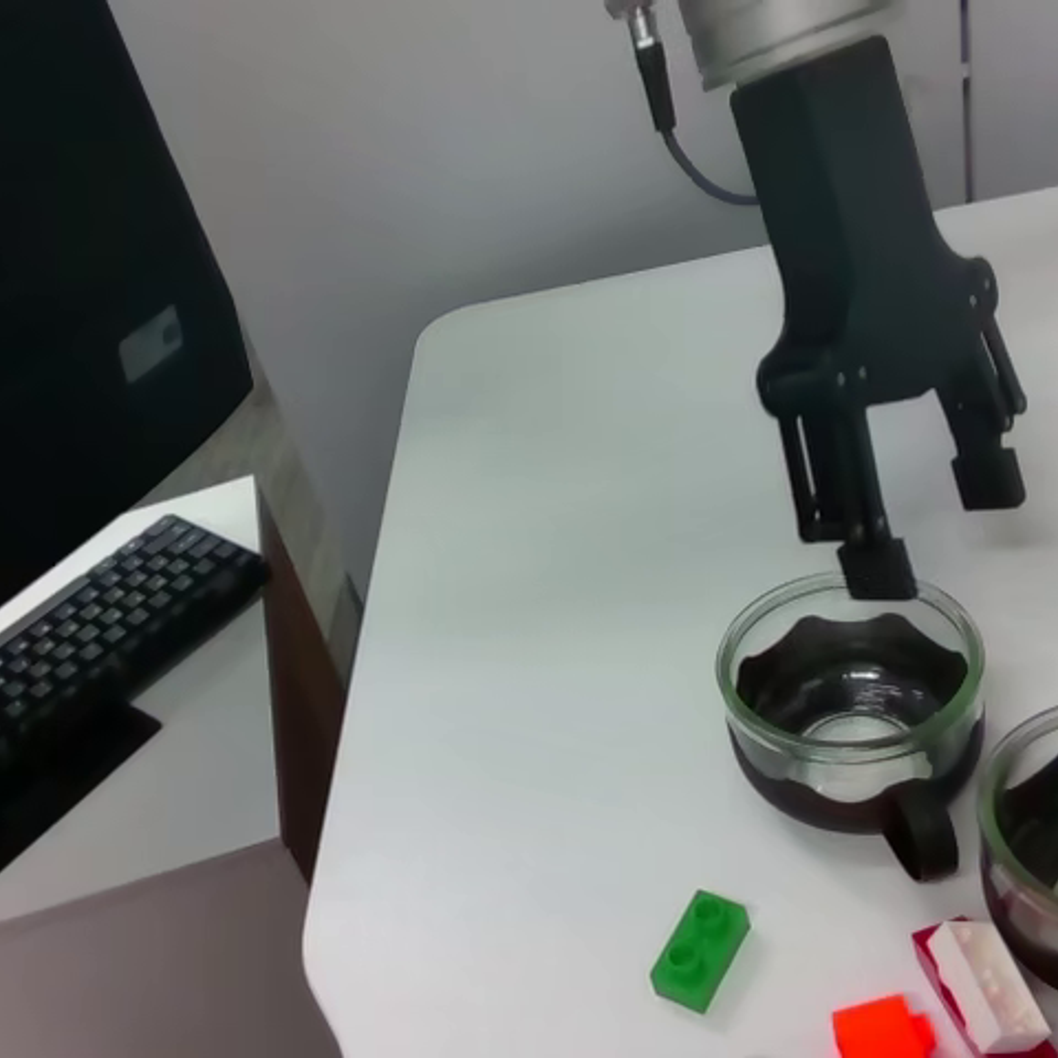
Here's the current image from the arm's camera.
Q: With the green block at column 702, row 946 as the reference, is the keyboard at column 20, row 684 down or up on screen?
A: up
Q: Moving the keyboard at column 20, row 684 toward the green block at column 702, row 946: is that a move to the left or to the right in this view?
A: right
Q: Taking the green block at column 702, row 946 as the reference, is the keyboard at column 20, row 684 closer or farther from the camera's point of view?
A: farther
